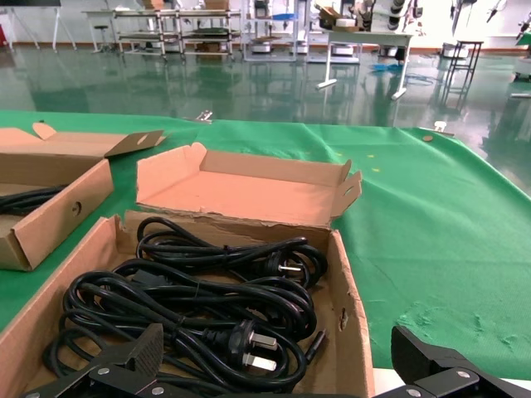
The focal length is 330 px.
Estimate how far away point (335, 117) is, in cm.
287.3
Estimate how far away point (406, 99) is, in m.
3.257
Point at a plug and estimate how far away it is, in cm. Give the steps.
Position in the image: (242, 339)
Opposite edges: (203, 340), (276, 347)
Apparent size = √((276 − 203)² + (347 − 340)²) = 73 px
True size ≈ 5.5 cm
Depth = focal length × true size ÷ apparent size = 330 × 5.5 ÷ 73 = 24.9 cm
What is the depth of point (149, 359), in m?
0.127
